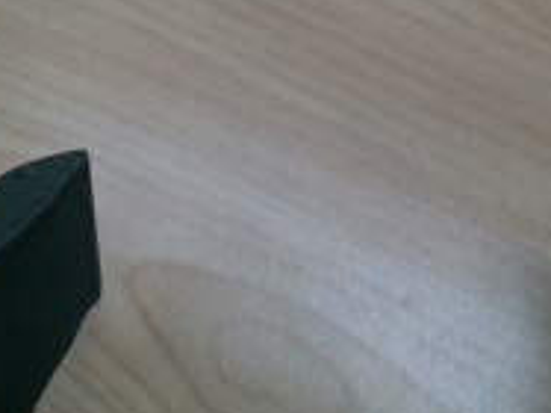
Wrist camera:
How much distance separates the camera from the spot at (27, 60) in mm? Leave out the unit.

143

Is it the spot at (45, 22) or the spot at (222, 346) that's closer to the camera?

spot at (222, 346)

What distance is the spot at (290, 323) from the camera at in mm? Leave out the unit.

113

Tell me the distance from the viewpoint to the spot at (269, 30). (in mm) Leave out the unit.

143

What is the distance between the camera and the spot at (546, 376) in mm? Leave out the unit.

106

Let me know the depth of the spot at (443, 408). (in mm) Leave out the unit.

105

